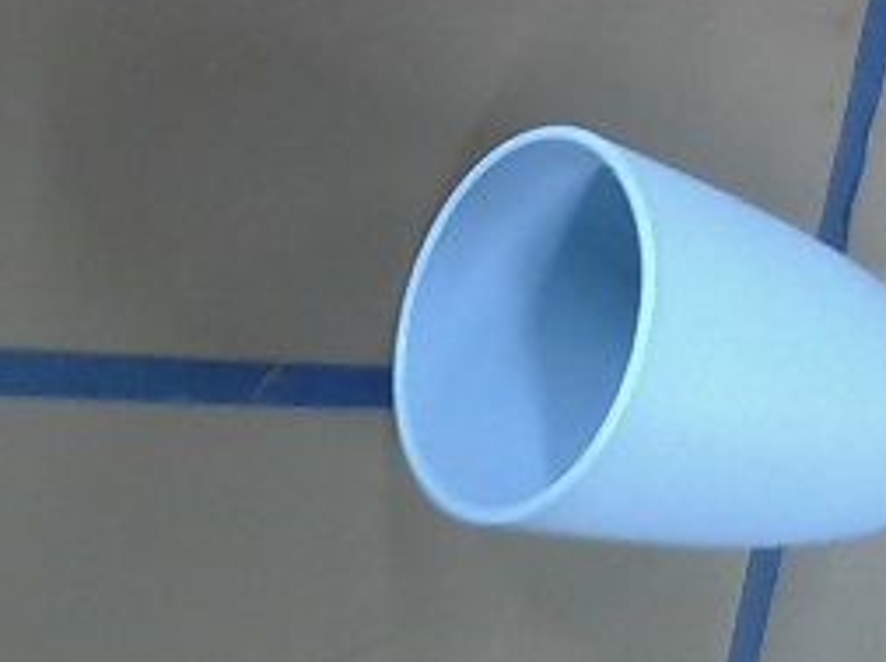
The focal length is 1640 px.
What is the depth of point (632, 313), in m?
0.361
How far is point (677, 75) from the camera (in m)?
0.376
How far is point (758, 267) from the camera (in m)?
0.321
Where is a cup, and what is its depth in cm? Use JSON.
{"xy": [639, 359], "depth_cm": 29.4}
